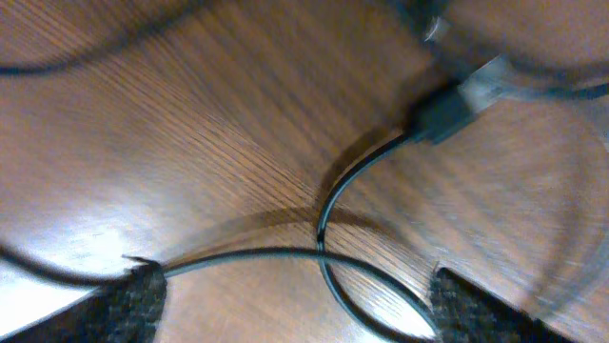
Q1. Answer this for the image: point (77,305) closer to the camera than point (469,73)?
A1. yes

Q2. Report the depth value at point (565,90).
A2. 0.101m

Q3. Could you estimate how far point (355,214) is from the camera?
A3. 0.119m

